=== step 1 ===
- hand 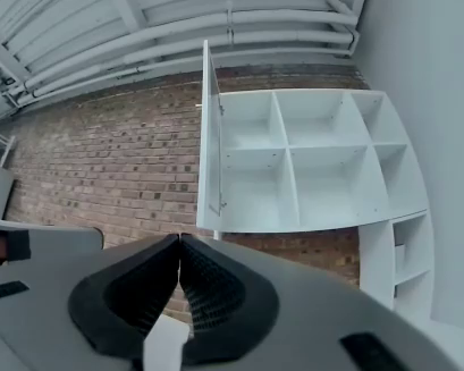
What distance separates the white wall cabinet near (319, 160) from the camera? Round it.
The estimated depth of the white wall cabinet near (319, 160) from the camera is 85cm.
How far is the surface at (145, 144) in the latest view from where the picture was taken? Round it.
The camera is separated from the surface at (145, 144) in the latest view by 105cm.
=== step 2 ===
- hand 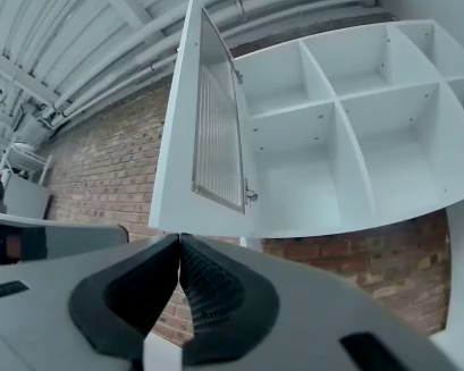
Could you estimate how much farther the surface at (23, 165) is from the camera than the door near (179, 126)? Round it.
Measured from the camera, the surface at (23, 165) sits behind the door near (179, 126) by 118cm.
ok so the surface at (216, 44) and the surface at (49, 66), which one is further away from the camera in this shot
In terms of distance to the camera, between the surface at (216, 44) and the surface at (49, 66) the larger belongs to the surface at (49, 66).
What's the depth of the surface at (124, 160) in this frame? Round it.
The camera sees the surface at (124, 160) at a depth of 105cm.
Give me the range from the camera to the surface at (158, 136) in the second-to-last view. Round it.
The z-distance from the camera to the surface at (158, 136) in the second-to-last view is 107cm.
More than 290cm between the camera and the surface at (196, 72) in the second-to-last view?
no
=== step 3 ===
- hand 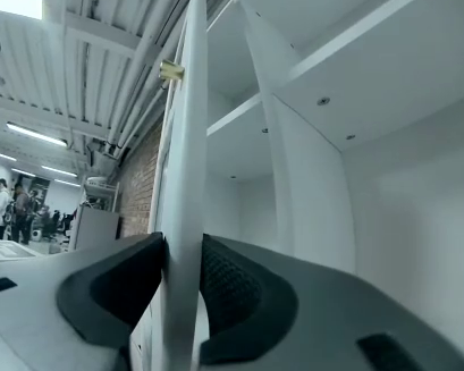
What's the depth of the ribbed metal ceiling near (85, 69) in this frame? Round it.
The camera sees the ribbed metal ceiling near (85, 69) at a depth of 113cm.
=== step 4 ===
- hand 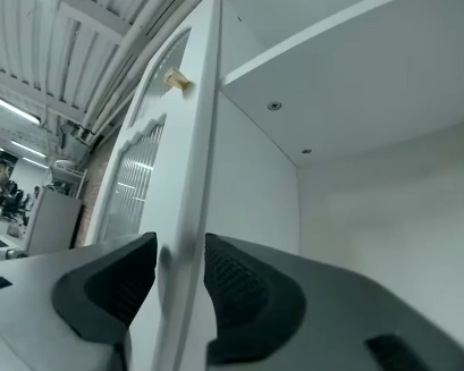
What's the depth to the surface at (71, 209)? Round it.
The camera is separated from the surface at (71, 209) by 153cm.
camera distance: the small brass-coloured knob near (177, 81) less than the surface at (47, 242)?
yes
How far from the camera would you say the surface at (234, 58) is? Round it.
Looking through the camera, the surface at (234, 58) is about 20cm away.
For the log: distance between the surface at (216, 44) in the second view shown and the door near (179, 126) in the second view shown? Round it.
The 3D distance between the surface at (216, 44) in the second view shown and the door near (179, 126) in the second view shown comes to 38cm.
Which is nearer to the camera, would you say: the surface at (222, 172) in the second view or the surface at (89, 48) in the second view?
Of the two, the surface at (222, 172) in the second view and the surface at (89, 48) in the second view, the one nearest the camera is the surface at (222, 172) in the second view.
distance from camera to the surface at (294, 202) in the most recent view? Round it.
Seen from the camera, the surface at (294, 202) in the most recent view lies at a depth of 31cm.
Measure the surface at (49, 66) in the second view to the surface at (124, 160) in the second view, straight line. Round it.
The estimated distance from the surface at (124, 160) in the second view to the surface at (49, 66) in the second view is 188cm.
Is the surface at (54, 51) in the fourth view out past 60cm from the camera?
yes
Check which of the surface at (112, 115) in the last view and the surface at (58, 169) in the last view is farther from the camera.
Looking at the surface at (112, 115) in the last view and the surface at (58, 169) in the last view, the one further back is the surface at (58, 169) in the last view.
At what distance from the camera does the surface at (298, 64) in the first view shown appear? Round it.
The surface at (298, 64) in the first view shown has a depth from the camera of 128cm.
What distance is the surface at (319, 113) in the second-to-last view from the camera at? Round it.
From where the picture was taken, the surface at (319, 113) in the second-to-last view is about 21cm away.
